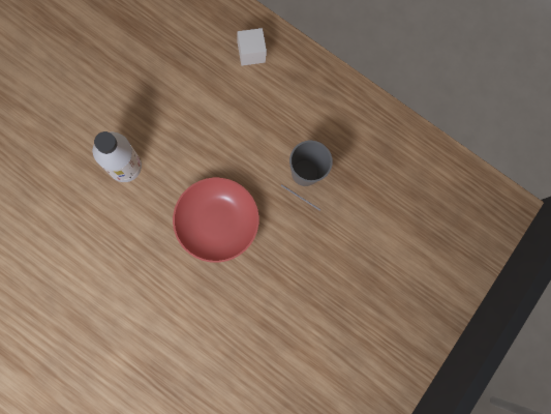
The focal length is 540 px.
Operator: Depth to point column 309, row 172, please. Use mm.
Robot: 922
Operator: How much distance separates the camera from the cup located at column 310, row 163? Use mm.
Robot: 925
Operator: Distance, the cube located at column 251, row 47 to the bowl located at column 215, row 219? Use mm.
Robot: 300
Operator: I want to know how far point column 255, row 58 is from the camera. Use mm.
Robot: 935
